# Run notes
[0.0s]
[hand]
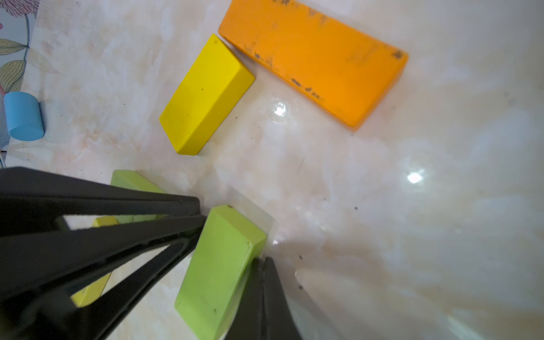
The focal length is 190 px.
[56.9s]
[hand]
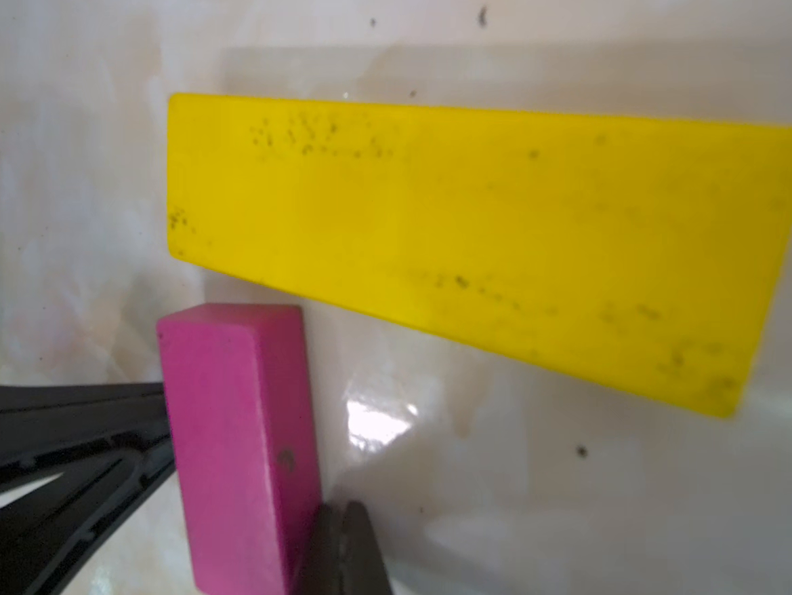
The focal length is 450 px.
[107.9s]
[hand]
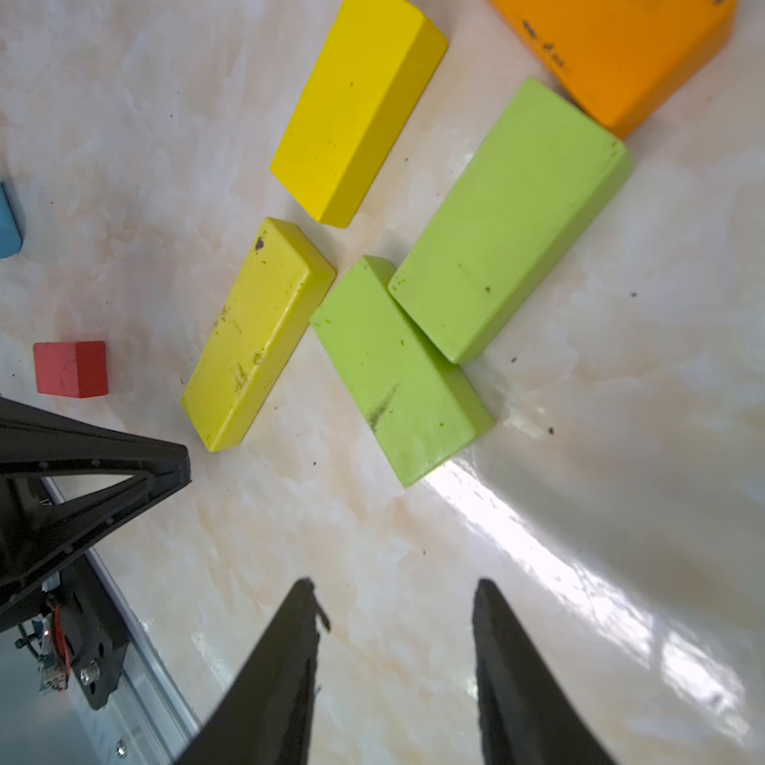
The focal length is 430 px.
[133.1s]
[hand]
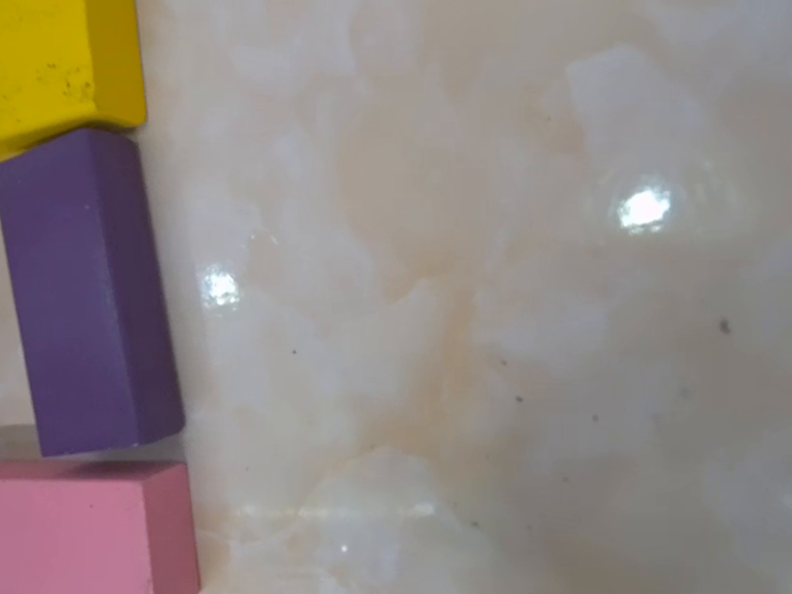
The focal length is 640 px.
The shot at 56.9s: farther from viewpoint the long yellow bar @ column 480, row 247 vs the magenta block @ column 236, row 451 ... magenta block
